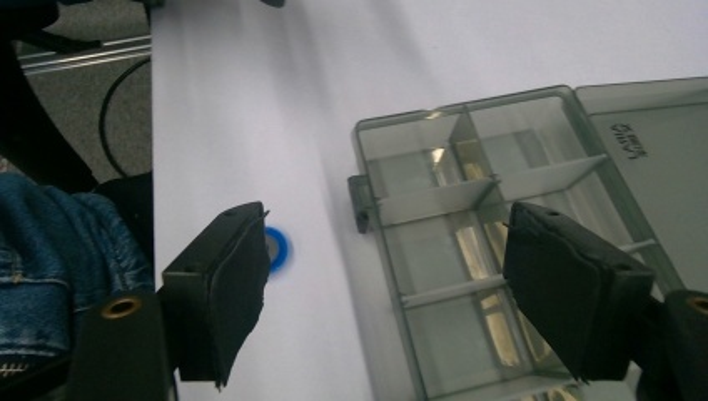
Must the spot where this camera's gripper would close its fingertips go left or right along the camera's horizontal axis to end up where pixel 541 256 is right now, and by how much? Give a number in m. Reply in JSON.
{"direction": "right", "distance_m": 0.032}

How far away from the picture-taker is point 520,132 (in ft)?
0.80

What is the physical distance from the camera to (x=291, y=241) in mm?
216

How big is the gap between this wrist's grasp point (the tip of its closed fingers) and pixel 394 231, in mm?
108

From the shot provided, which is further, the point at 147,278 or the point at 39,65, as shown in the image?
the point at 39,65

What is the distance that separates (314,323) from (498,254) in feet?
0.37

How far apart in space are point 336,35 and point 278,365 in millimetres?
233

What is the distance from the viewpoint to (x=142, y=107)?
107.8cm

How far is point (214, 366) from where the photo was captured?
0.06 metres

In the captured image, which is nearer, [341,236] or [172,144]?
[341,236]

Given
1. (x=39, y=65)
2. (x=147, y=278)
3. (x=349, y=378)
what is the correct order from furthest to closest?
(x=39, y=65)
(x=147, y=278)
(x=349, y=378)

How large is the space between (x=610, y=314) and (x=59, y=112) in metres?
1.39

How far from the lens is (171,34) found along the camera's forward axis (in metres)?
0.28

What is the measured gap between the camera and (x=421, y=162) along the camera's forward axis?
0.775 feet

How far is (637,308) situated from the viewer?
0.06 meters

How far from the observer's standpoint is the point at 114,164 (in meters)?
0.99

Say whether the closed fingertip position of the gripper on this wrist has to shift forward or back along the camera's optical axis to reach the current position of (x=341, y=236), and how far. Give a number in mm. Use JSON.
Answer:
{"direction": "forward", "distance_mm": 105}

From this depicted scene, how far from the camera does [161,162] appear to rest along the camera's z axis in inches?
9.32

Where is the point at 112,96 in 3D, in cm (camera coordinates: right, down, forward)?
(-72.8, -31.5, 109.0)

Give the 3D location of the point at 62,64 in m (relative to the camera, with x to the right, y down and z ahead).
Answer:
(-0.912, -0.426, 1.129)

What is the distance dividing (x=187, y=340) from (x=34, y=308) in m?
0.18

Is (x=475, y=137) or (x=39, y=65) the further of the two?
(x=39, y=65)

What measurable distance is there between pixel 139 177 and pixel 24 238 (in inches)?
5.74

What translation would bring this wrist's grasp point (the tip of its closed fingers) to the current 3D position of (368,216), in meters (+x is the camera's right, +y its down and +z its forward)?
(-0.001, 0.002, 0.078)

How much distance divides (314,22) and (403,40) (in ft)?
0.23

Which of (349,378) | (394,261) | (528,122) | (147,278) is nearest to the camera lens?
(349,378)

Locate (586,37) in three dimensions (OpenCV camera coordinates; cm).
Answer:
(18.1, -12.6, 28.0)
